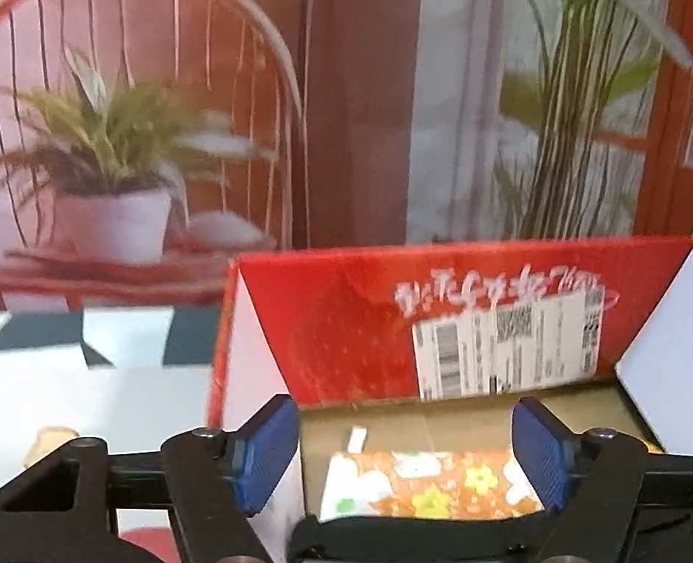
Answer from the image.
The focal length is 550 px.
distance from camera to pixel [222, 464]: 9.3 centimeters
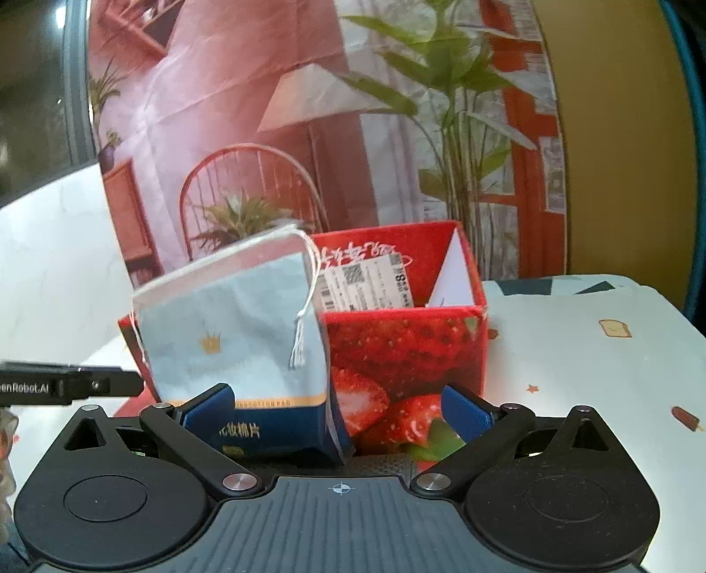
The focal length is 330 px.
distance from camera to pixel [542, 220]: 55.3 centimeters
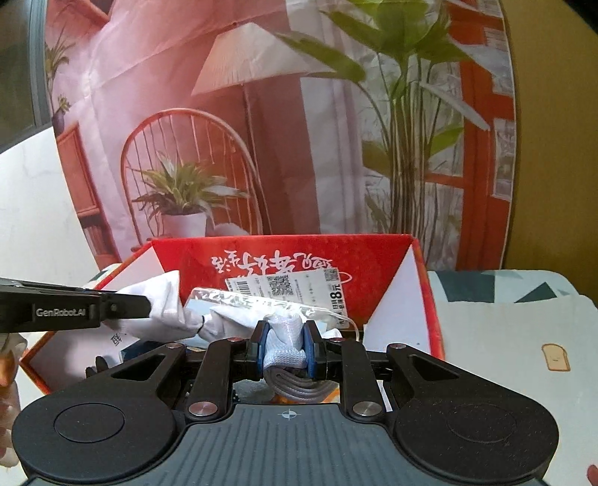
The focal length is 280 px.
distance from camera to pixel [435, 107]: 37.7 centimeters
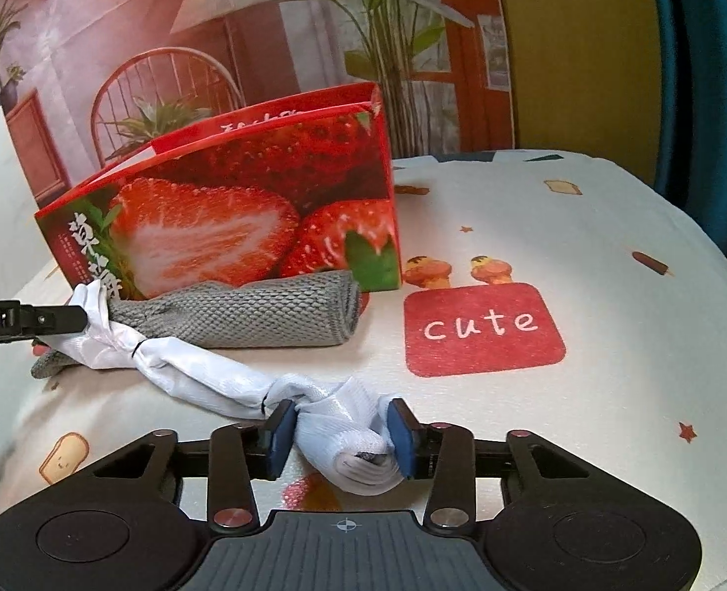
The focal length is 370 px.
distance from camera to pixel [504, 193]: 38.5 centimeters
